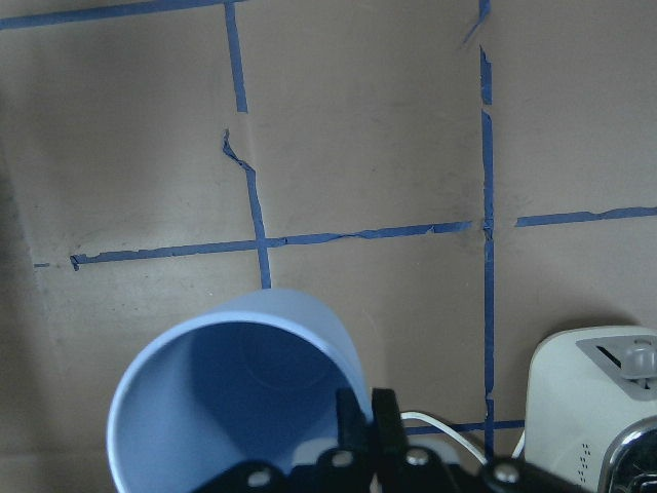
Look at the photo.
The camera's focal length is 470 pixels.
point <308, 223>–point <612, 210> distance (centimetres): 31
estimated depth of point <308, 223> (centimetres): 49
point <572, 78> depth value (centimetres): 45
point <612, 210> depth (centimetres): 48
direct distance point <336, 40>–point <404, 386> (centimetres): 37
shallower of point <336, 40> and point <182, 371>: point <182, 371>
